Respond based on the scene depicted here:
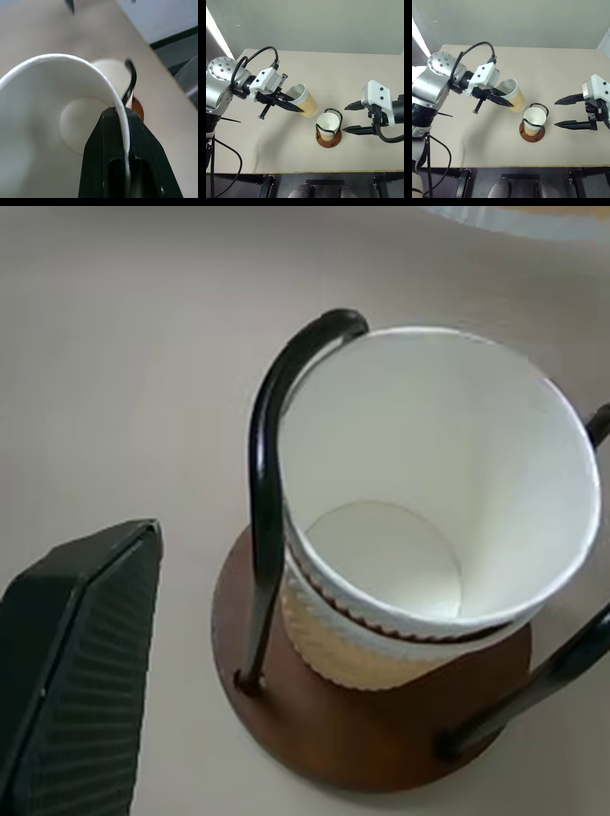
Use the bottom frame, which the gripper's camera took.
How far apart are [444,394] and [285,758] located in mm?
121

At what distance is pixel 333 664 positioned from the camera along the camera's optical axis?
0.243m

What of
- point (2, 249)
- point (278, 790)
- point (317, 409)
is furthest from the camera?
point (2, 249)

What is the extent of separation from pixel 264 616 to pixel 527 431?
0.263ft

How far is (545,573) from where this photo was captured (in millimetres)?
200

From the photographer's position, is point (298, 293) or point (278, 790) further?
point (298, 293)

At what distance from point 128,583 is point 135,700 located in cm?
1.3

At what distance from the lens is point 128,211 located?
0.348m

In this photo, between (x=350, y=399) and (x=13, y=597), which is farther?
(x=350, y=399)

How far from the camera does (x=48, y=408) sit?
0.311 m

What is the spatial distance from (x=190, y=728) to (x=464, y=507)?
0.109 m

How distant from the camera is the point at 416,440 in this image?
239mm

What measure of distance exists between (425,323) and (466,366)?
0.129 metres

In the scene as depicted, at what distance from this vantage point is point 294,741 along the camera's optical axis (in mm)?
266

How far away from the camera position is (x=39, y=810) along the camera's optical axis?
6.4 centimetres

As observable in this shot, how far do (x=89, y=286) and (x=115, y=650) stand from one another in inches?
10.85

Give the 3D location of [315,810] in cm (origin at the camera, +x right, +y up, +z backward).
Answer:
(0.3, -9.0, -26.4)

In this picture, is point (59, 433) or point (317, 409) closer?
point (317, 409)

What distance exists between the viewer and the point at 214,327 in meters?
0.329

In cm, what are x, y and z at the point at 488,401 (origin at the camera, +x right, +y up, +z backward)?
(4.7, 2.8, -21.7)

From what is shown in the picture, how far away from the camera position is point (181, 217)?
0.348m

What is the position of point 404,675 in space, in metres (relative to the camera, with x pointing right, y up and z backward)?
(0.027, -0.043, -0.231)

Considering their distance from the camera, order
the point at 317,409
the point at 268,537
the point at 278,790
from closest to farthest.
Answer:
the point at 268,537
the point at 317,409
the point at 278,790
